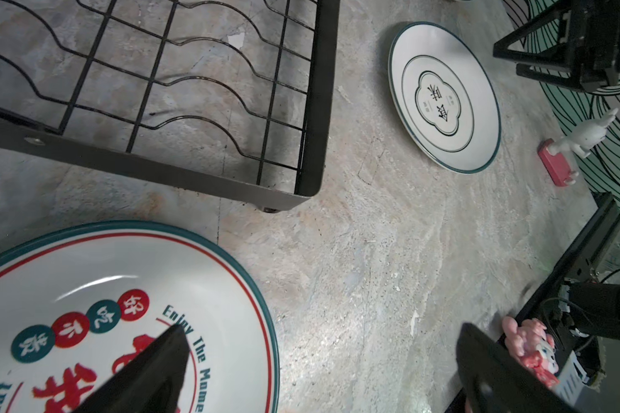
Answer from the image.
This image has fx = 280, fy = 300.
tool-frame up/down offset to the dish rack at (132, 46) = 3 inches up.
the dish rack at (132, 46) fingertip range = 9 inches.
